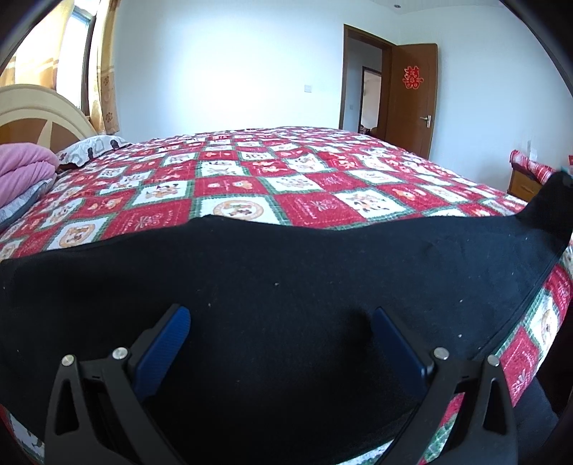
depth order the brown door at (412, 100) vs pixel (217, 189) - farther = the brown door at (412, 100)
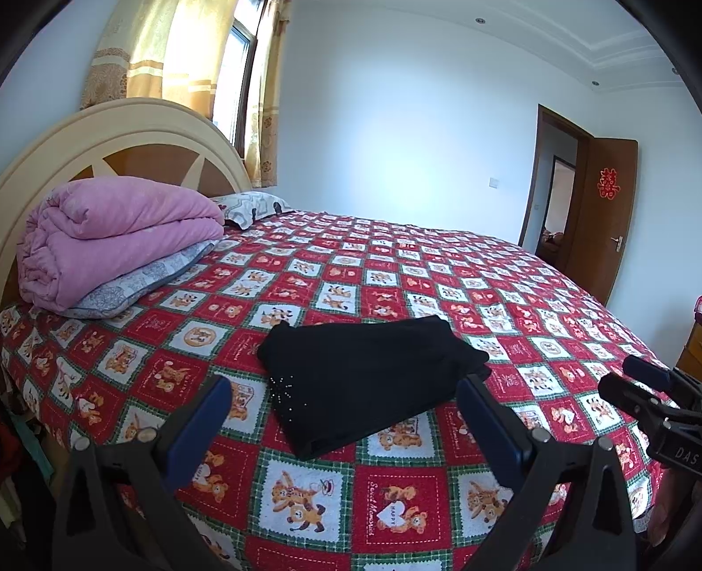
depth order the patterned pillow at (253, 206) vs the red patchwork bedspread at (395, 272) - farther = the patterned pillow
